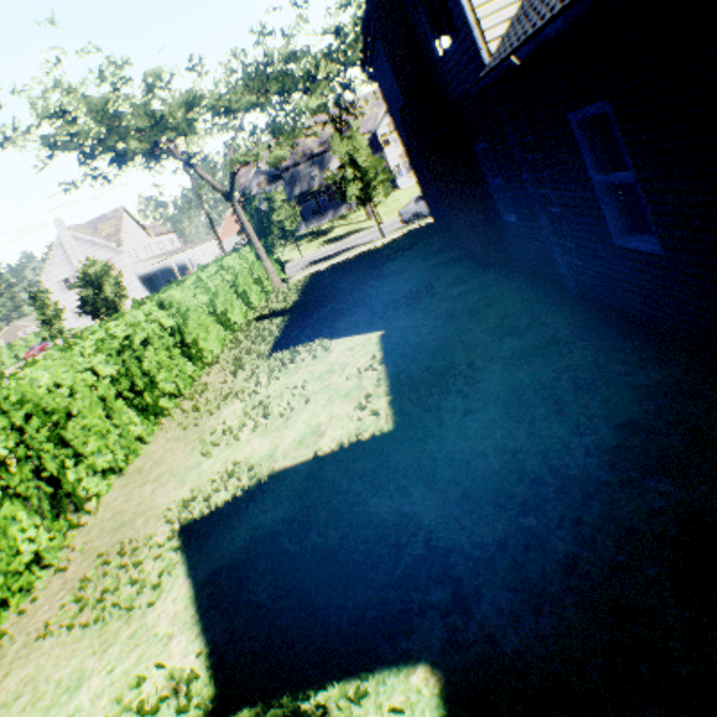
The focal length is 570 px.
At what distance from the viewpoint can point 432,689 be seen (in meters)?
3.78

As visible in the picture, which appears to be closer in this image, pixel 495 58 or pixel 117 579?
pixel 117 579

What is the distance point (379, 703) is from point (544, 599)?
4.01 feet

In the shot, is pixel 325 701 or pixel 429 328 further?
pixel 429 328

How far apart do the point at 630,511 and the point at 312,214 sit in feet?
199

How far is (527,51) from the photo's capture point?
5.59 metres

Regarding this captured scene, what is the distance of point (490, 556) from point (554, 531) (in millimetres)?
496

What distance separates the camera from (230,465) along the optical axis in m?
8.29

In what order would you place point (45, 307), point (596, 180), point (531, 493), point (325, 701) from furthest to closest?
point (45, 307), point (596, 180), point (531, 493), point (325, 701)

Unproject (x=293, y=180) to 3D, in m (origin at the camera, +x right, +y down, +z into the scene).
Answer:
(-7.28, -19.77, 61.18)

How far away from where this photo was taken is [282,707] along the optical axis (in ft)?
13.1

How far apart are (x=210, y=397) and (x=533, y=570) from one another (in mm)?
8964

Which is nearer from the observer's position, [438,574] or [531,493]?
[438,574]

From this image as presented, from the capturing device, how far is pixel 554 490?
4.98 meters

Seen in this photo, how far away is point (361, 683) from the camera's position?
3.99m

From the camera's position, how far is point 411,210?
117 ft

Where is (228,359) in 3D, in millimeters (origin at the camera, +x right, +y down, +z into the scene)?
(-3565, -5, 15327)

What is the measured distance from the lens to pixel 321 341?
12880 mm

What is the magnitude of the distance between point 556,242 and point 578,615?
20.2 feet

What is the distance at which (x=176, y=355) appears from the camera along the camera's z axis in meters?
13.7

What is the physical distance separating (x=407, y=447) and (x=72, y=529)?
5224 mm

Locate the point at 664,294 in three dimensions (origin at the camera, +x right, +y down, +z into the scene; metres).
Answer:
(3.09, -0.70, 6.40)

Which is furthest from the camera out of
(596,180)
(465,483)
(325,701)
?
(596,180)
